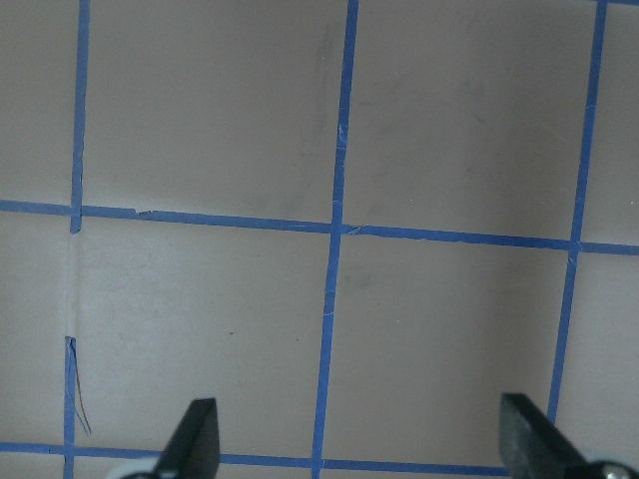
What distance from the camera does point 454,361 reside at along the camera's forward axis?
0.464 meters

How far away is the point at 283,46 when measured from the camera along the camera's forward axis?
428 millimetres

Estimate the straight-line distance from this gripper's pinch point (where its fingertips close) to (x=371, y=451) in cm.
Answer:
34.9

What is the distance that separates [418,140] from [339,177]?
8.3cm

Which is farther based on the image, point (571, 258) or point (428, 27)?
point (571, 258)

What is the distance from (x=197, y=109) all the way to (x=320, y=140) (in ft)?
0.387

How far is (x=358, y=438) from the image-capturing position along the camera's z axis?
46.7 centimetres

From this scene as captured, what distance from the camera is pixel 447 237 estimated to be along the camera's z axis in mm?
452

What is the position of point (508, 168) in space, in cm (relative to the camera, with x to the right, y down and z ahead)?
(18.0, -6.9, 44.8)

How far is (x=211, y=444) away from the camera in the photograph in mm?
137

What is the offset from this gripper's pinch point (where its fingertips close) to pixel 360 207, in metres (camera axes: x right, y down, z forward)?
(0.026, -0.089, 0.285)

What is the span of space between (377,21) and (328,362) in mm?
328

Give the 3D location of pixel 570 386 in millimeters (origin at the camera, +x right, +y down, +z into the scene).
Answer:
(254, 150, 472)

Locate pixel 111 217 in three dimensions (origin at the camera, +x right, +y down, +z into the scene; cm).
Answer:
(-19.7, -2.1, 43.6)

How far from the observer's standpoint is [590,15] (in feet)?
1.434

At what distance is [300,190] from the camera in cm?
44.1

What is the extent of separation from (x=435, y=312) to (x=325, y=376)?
0.126 metres

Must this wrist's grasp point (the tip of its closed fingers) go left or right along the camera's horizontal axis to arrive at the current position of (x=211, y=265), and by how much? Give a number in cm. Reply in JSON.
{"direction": "left", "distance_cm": 11.7}

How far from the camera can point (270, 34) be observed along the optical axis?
427 mm

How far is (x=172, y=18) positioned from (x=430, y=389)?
431 mm

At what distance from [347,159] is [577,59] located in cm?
23.9

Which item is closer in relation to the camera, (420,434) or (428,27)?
(428,27)

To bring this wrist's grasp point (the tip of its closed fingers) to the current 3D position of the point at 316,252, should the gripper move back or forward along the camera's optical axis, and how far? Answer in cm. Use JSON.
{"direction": "forward", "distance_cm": 28.8}

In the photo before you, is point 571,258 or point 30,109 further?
point 571,258

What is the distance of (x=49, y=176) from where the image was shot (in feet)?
1.410
